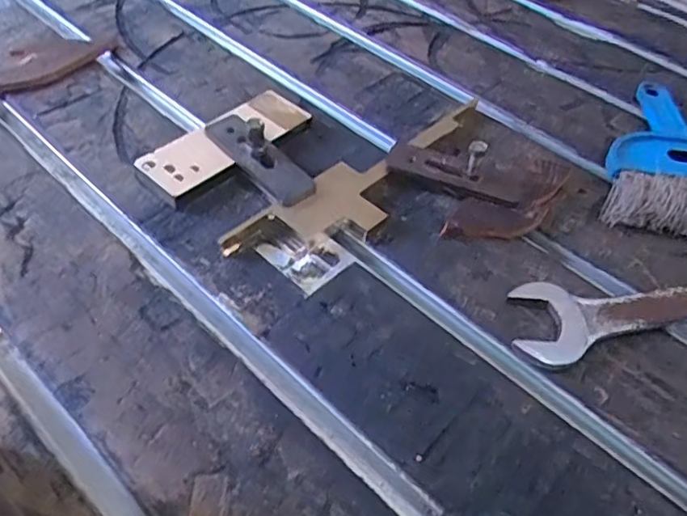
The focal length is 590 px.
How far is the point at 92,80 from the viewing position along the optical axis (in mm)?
487

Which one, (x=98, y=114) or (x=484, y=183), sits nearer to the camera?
(x=484, y=183)

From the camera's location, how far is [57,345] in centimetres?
32.3

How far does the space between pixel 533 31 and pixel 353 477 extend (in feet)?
1.563

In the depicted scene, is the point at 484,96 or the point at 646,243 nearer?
the point at 646,243

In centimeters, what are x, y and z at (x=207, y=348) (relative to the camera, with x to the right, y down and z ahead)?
(-7.7, 5.1, 33.0)

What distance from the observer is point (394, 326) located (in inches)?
13.63

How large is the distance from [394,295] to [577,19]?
0.422 meters

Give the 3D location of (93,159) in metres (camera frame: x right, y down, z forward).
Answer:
(-0.180, -0.071, 0.423)

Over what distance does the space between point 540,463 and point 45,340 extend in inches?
10.68

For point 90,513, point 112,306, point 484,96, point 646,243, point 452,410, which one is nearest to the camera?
point 90,513

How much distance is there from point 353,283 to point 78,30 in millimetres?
381

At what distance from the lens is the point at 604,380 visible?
0.331 m

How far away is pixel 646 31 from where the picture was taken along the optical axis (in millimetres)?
609

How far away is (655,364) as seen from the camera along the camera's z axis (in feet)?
1.112

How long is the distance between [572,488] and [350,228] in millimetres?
202

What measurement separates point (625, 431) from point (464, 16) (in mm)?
434

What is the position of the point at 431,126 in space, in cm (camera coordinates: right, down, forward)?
(7.1, -10.6, 47.3)

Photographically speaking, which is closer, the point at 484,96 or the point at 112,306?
the point at 112,306

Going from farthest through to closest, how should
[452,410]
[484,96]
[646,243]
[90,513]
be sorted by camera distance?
[484,96] → [646,243] → [452,410] → [90,513]

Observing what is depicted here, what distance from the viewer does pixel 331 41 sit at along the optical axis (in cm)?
55.0

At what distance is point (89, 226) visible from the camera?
15.27 inches

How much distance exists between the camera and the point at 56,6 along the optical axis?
0.556m
